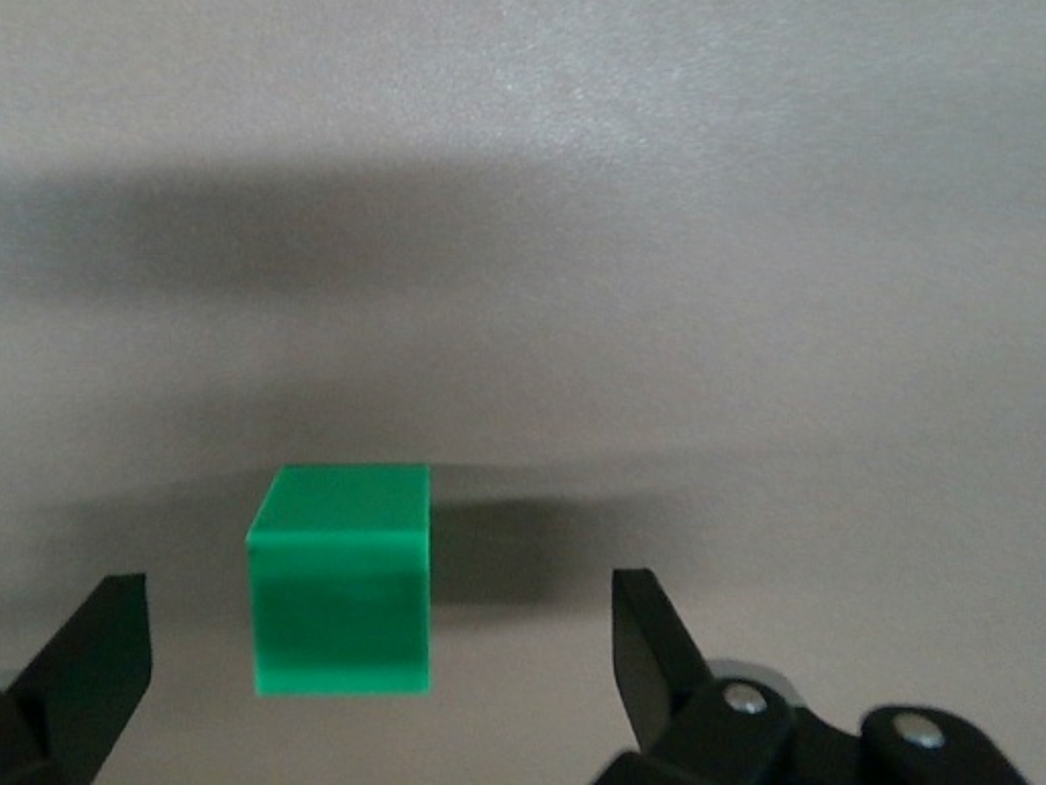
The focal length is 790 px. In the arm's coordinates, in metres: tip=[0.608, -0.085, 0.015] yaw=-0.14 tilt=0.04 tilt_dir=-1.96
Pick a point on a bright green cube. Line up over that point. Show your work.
Bright green cube: pixel (339, 531)
Going straight down, the gripper lands at: (381, 586)
Error right in the picture ≈ -0.007 m
Error up in the picture ≈ 0.017 m
Picture right, in the arm's axes = (cos(yaw), sin(yaw)) = (cos(-0.14), sin(-0.14)) = (0.990, -0.140)
Picture up, in the arm's axes = (-sin(yaw), cos(yaw)) = (0.140, 0.990)
Move = error right * picture right + error up * picture up = -0.007 * (0.990, -0.140) + 0.017 * (0.140, 0.990) = (-0.005, 0.018) m
New position = tip + move = (0.608, -0.085) + (-0.005, 0.018) = (0.603, -0.067) m
Length of the move = sqrt((-0.005)^2 + 0.018^2) = 0.019 m
Already lined up (within 0.02 m)? 0.019 < 0.02, so yes
